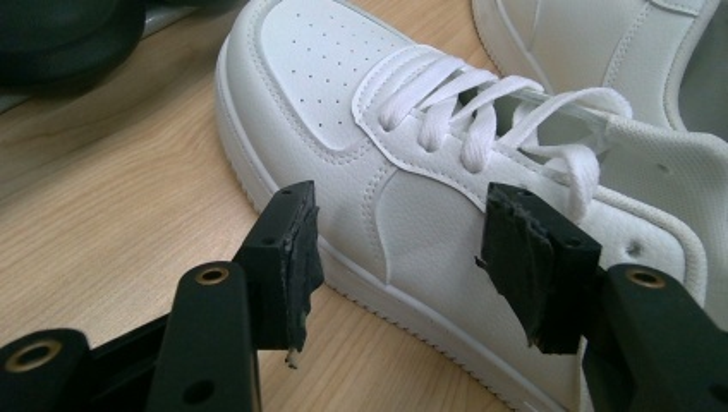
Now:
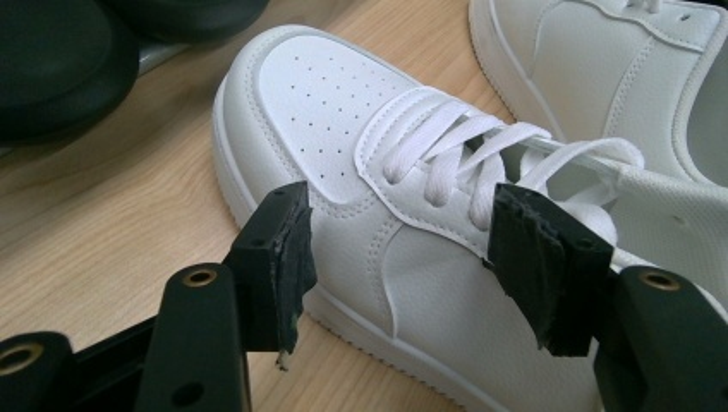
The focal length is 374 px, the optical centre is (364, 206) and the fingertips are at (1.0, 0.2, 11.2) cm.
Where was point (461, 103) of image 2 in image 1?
[455, 59]
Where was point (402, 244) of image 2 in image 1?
[396, 189]
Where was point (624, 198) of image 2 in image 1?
[613, 149]
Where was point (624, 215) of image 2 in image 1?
[612, 163]
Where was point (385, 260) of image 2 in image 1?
[379, 204]
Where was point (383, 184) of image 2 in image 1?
[379, 131]
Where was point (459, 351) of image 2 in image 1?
[453, 300]
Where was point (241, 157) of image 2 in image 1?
[242, 108]
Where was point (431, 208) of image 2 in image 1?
[425, 153]
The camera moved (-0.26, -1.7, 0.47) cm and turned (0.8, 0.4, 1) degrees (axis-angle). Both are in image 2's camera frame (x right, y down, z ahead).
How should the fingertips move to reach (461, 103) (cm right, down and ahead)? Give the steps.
Same point in image 1: (455, 59)
Lens distortion: small
With the camera's turn undone = (455, 59) rotated by (-0.8, -0.4, -1) degrees = (449, 64)
Shift in y = 64 - 103 = -39 px
Pixels from centre = 64 - 206 = -142 px
Depth = (focal length * move down - pixels from centre * move ahead) / shift = (374 * (-1.7) - (-142) * 0.47) / (-39) = (-635.8 - (-66.74)) / (-39) = -569.06 / (-39) = 14.6 cm
Right of the camera = (x - centre x) * depth / focal length = (461 - 364) * 14.6 / 374 = 3.8 cm
Down from the camera = (y - centre y) * depth / focal length = (103 - 206) * 14.6 / 374 = -4.0 cm
Offset = (right, down, depth) - fingertips = (3.8, -4.0, 14.6) - (1.0, 0.2, 11.2) = (2.8, -4.2, 3.4) cm
Would the fingertips close on that exact spot? no
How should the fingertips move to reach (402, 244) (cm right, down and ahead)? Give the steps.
Same point in image 1: (396, 189)
Lens distortion: small
With the camera's turn undone = (396, 189) rotated by (-0.8, -0.4, -1) degrees = (393, 194)
Shift in y = 194 - 244 = -50 px
Pixels from centre = 194 - 206 = -12 px
Depth = (focal length * move down - pixels from centre * move ahead) / shift = (374 * (-1.7) - (-12) * 0.47) / (-50) = (-635.8 - (-5.64)) / (-50) = -630.16 / (-50) = 12.6 cm
Right of the camera = (x - centre x) * depth / focal length = (402 - 364) * 12.6 / 374 = 1.3 cm
Down from the camera = (y - centre y) * depth / focal length = (244 - 206) * 12.6 / 374 = 1.3 cm
Offset = (right, down, depth) - fingertips = (1.3, 1.3, 12.6) - (1.0, 0.2, 11.2) = (0.3, 1.1, 1.4) cm
Would the fingertips close on that exact spot? maybe
